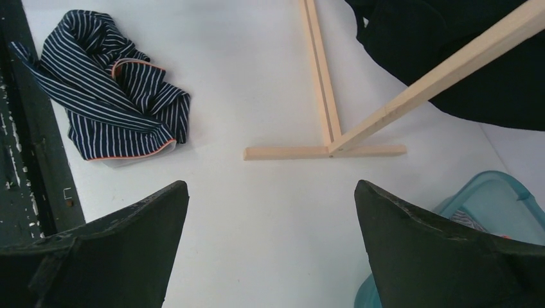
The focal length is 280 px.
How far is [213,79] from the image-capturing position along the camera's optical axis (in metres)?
0.425

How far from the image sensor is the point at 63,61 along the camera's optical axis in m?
0.327

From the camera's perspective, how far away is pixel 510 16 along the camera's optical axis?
17.9cm

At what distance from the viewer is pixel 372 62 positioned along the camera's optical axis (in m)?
0.536

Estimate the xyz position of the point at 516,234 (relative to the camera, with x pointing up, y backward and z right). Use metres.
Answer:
(-0.132, -0.448, 0.395)

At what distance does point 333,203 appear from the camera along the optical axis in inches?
16.46

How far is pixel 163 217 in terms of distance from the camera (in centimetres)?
11.5

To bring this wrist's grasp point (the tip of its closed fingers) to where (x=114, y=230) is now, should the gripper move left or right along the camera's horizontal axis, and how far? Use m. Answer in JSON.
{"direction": "left", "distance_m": 0.046}

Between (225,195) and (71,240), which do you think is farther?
(225,195)

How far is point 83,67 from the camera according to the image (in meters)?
0.325

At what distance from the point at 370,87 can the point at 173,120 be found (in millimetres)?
351

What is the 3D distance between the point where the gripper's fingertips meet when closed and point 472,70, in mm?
196

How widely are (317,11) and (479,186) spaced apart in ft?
1.362

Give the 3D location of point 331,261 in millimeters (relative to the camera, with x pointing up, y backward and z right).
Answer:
(-152, -390, 80)

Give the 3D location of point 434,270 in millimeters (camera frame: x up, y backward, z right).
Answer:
(-33, -77, 45)

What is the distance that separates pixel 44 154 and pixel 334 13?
1.750 feet

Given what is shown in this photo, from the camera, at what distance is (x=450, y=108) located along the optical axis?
0.274 m

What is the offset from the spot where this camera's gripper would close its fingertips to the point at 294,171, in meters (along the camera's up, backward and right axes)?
(-0.009, -0.266, 0.031)

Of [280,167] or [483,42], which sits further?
[280,167]

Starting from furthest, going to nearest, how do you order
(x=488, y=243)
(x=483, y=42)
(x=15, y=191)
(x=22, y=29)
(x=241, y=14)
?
(x=241, y=14) > (x=22, y=29) > (x=15, y=191) > (x=483, y=42) > (x=488, y=243)

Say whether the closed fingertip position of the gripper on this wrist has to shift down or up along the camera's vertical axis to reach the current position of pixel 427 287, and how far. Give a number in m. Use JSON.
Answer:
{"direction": "down", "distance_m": 0.022}

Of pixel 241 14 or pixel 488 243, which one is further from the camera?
pixel 241 14

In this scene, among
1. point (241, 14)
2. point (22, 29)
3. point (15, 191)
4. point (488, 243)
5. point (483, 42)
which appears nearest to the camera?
point (488, 243)

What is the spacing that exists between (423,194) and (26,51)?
0.603m

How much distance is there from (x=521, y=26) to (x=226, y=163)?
12.83 inches

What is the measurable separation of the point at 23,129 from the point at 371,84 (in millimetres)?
528

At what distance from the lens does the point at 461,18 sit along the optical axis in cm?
20.8
